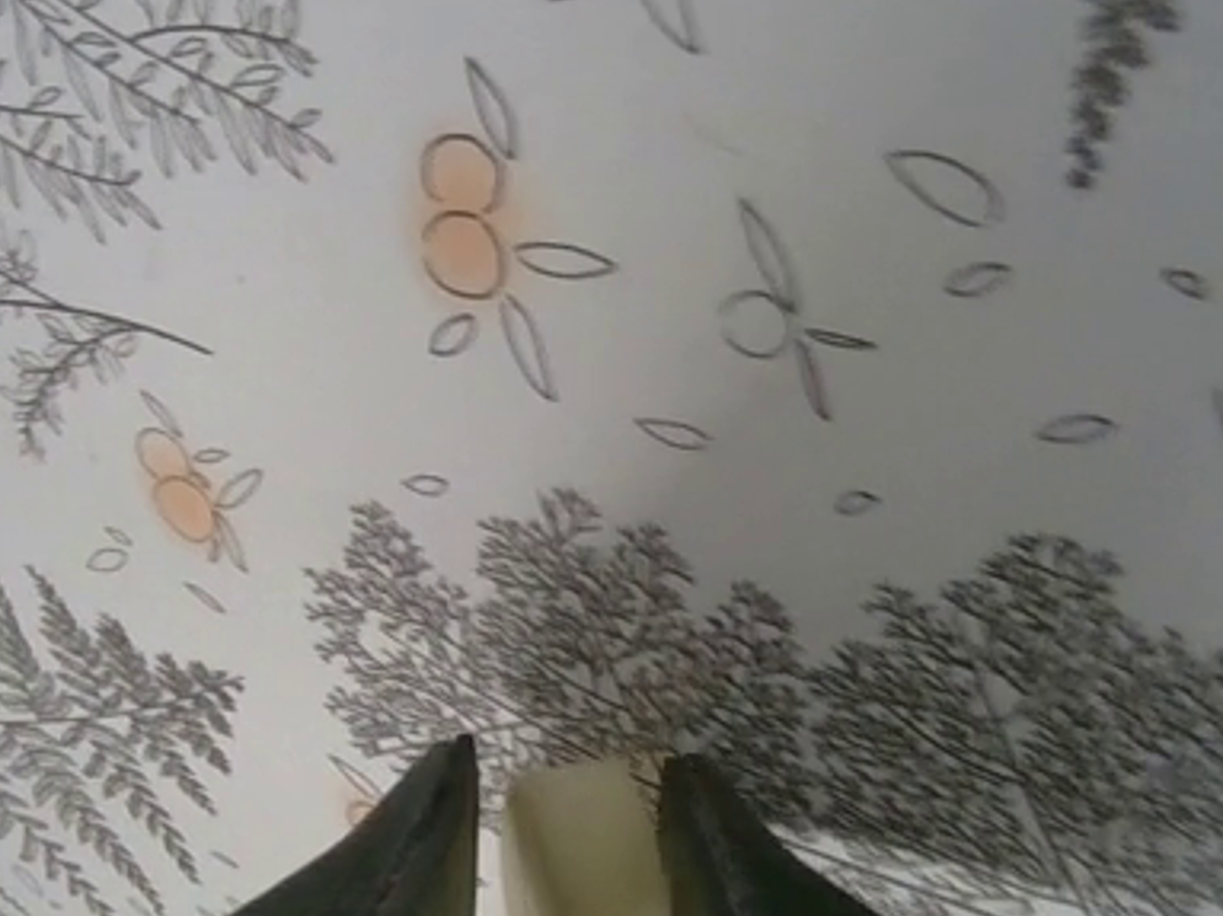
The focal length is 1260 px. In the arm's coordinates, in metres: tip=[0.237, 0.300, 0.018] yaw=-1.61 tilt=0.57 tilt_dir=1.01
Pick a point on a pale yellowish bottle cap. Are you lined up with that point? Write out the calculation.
Pale yellowish bottle cap: at (582, 892)
Spot straight below the gripper: (586, 756)
Offset right in the picture: about 0.005 m
Offset up in the picture: about -0.012 m
Picture right, in the arm's axes = (cos(yaw), sin(yaw)) = (cos(-1.61), sin(-1.61)) = (-0.039, -0.999)
Picture up, in the arm's axes = (-sin(yaw), cos(yaw)) = (0.999, -0.039)
Move = offset right * picture right + offset up * picture up = 0.005 * (-0.039, -0.999) + (-0.012) * (0.999, -0.039) = (-0.012, -0.005) m
Goal = tip + move = (0.237, 0.300) + (-0.012, -0.005) = (0.225, 0.295) m
Distance to move = sqrt((-0.012)^2 + (-0.005)^2) = 0.013 m
Lined up (within 0.02 m)? 0.013 < 0.02, so yes
